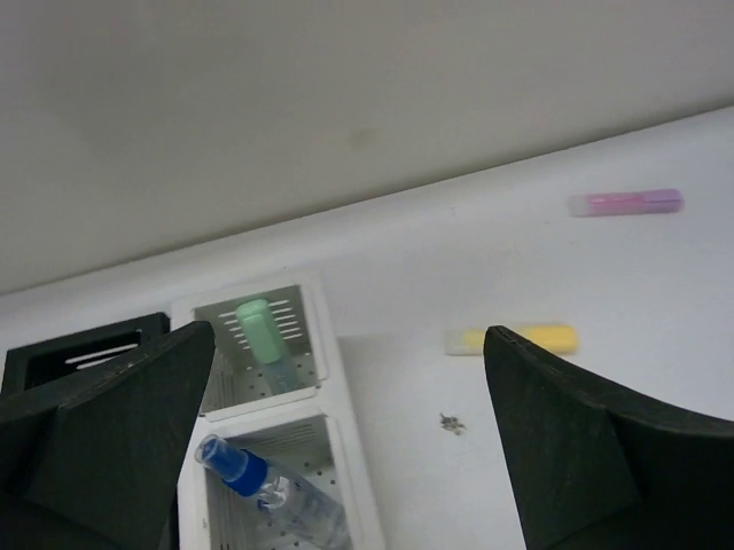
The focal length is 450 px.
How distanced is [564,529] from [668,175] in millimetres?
540

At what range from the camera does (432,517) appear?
13.77 inches

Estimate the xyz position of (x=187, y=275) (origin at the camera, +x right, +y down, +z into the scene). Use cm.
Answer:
(-18.3, -0.7, 46.8)

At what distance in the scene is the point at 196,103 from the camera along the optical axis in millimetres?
351

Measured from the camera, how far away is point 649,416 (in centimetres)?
7.3

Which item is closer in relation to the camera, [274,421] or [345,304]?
[274,421]

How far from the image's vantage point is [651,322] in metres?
0.42

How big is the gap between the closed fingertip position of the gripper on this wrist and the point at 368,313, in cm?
28.9

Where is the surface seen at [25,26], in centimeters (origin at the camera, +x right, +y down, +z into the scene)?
(-20.8, -15.8, 27.4)

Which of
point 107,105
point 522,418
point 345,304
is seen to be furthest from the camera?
point 345,304

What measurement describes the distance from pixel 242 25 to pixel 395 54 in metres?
0.12

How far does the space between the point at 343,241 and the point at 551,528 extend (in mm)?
401

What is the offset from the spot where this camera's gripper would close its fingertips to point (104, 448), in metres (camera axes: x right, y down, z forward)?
(-0.046, 0.016, -0.061)

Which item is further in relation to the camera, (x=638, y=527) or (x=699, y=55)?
(x=699, y=55)

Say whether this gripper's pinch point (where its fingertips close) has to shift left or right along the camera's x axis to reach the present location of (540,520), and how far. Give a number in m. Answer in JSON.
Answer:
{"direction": "right", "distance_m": 0.046}

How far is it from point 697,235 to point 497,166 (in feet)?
0.72

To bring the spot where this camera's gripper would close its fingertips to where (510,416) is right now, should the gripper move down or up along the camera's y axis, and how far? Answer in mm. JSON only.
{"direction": "down", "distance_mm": 20}

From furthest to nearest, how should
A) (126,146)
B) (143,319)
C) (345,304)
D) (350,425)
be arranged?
(345,304) > (126,146) > (143,319) > (350,425)

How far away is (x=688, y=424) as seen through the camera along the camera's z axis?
67mm

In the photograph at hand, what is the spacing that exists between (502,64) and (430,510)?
1.279 feet

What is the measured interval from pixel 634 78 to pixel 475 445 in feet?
1.36

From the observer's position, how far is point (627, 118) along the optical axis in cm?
52.5

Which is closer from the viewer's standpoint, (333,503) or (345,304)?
(333,503)

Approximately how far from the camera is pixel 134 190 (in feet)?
1.33

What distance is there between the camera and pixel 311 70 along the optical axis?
0.36m

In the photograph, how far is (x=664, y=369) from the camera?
0.40 metres

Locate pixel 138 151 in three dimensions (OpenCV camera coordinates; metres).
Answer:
(-0.188, -0.109, 0.372)
